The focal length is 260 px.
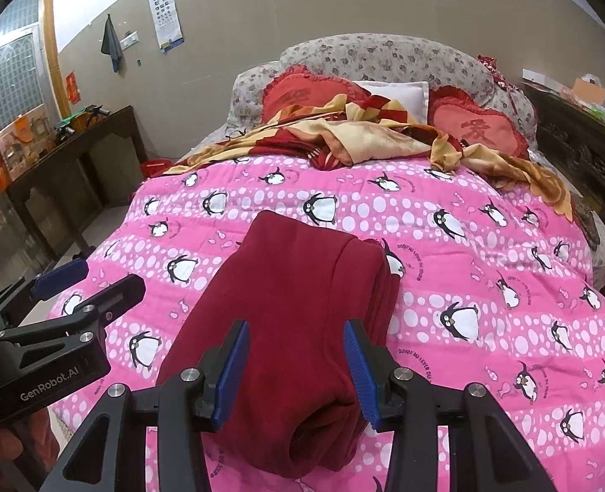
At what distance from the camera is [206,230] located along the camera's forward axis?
1.333 ft

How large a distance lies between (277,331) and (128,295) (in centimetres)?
12.1

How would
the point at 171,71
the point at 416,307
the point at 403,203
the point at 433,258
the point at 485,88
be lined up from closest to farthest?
the point at 416,307 → the point at 433,258 → the point at 403,203 → the point at 485,88 → the point at 171,71

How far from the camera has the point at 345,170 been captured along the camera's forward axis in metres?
0.417

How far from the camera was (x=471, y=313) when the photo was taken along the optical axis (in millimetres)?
242

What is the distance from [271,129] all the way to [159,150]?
4.687 ft

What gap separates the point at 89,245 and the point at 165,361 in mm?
1993

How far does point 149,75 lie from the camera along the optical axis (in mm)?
1162

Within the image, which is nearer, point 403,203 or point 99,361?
point 99,361

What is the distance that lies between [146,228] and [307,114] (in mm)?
467

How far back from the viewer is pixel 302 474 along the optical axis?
111mm

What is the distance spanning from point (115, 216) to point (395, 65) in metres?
2.185

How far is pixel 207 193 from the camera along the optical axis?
446 mm

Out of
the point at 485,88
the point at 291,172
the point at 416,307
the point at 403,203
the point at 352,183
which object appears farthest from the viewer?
the point at 485,88

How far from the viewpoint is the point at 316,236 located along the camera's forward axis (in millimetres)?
293

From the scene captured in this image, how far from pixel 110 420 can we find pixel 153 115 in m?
1.880

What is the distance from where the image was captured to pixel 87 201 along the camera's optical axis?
1.792m

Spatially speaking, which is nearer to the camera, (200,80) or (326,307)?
(326,307)

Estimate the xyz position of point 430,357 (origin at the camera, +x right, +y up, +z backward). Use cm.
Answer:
(13.0, -11.1, -21.8)

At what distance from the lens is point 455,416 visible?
59 millimetres

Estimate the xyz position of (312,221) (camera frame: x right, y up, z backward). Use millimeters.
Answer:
(14, 36, -373)

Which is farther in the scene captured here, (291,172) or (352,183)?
(291,172)

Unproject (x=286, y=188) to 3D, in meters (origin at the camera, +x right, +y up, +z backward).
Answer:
(-0.026, 0.093, -0.405)
